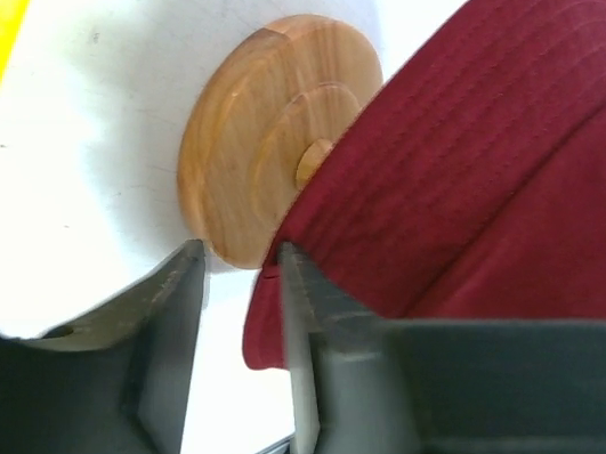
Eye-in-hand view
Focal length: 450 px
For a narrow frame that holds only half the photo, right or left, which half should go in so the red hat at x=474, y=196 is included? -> Right.
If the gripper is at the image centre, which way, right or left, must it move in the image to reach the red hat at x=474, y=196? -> Right.
